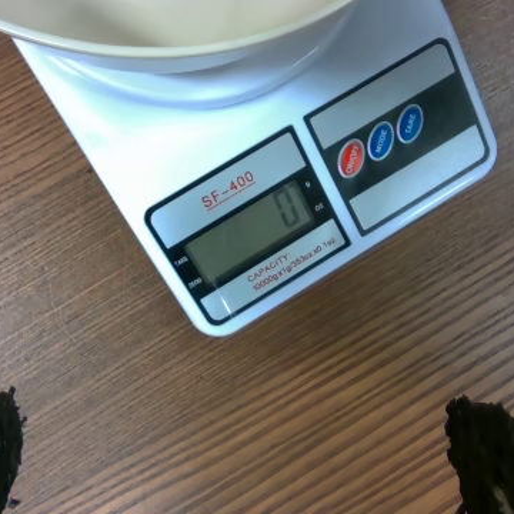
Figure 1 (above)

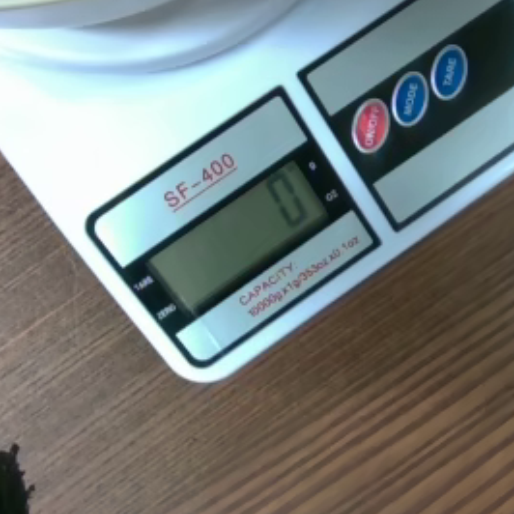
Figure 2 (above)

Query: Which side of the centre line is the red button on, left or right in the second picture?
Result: right
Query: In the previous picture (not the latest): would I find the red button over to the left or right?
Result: right
